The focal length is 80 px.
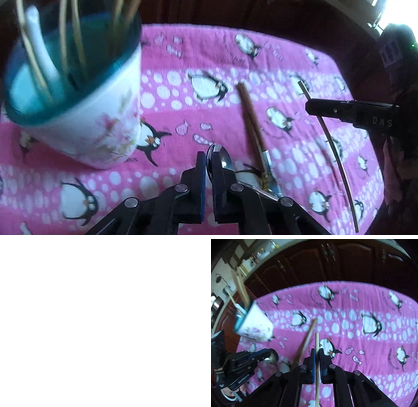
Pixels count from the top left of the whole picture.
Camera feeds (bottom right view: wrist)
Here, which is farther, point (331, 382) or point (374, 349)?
point (374, 349)

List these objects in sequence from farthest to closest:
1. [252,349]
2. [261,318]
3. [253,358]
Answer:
[252,349] > [261,318] > [253,358]

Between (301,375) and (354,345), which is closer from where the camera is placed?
(301,375)

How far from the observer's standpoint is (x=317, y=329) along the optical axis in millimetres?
193

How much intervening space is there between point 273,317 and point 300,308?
120 mm

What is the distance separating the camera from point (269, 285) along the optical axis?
0.73 m

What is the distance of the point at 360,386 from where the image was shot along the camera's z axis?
48 millimetres

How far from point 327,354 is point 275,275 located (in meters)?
0.87

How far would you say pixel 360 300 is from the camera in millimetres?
156

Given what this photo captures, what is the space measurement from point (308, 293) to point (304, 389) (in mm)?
242

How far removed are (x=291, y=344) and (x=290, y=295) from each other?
0.16m

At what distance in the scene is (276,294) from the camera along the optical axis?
25.5 centimetres

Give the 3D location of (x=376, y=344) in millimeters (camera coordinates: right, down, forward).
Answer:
(130, 29, 133)

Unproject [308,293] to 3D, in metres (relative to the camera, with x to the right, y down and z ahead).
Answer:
(-0.019, -0.104, 0.206)

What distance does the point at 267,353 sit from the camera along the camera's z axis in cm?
15.7

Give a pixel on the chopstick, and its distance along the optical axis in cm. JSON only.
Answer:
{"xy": [317, 340], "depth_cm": 12.1}

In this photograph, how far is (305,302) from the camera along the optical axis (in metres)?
0.22

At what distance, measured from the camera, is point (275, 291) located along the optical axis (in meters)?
0.81
